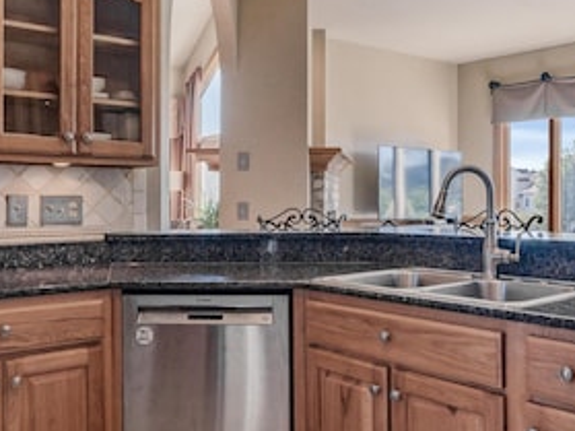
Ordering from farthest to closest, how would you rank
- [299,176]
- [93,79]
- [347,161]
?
[347,161], [299,176], [93,79]

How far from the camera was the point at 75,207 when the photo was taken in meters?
2.84

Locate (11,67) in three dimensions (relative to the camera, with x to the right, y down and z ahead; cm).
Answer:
(-103, -56, 247)

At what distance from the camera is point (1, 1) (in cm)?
241

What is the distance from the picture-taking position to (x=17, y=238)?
8.86ft

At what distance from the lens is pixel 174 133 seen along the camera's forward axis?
956 cm

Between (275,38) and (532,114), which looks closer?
(275,38)

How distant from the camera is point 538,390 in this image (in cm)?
152

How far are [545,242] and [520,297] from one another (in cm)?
21

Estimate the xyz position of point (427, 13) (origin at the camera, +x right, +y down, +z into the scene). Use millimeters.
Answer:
(1185, -1693, 5182)

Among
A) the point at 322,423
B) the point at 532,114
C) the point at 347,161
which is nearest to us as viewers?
the point at 322,423

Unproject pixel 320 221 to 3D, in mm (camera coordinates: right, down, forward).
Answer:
(182, 30, 3292)

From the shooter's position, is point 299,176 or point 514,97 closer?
point 299,176

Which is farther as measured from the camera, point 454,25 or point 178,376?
point 454,25

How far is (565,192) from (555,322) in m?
5.32

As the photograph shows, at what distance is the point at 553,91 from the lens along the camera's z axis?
6.16 m

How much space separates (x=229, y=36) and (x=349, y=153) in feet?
6.71

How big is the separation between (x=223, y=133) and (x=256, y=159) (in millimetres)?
296

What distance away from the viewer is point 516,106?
6.48 meters

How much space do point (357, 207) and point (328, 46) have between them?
156cm

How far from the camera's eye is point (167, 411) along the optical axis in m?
2.30

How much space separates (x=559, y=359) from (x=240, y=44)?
11.5ft

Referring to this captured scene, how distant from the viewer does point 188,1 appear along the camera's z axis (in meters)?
6.57
